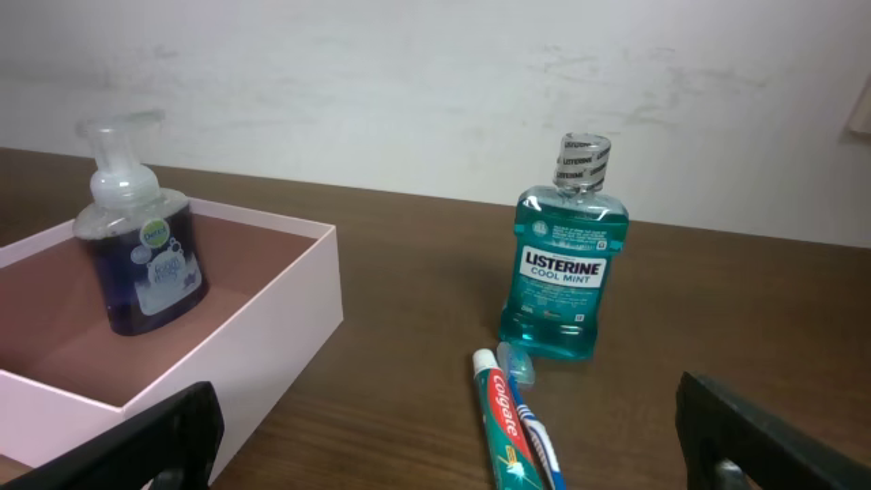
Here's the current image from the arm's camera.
Moving your eyes upward from the bottom of the picture, which do you hit first: the teal mouthwash bottle at (573, 219) or the toothpaste tube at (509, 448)?
The toothpaste tube.

If you slide a card upward over the picture from the bottom, which of the toothpaste tube or the teal mouthwash bottle at (573, 219) disappears later?
The teal mouthwash bottle.

Would pulling the teal mouthwash bottle at (573, 219) to the right bring it closer to the centre of the photo?
No.

Which image direction, left or right, takes a centred tool toward the teal mouthwash bottle at (573, 219)?
Right.

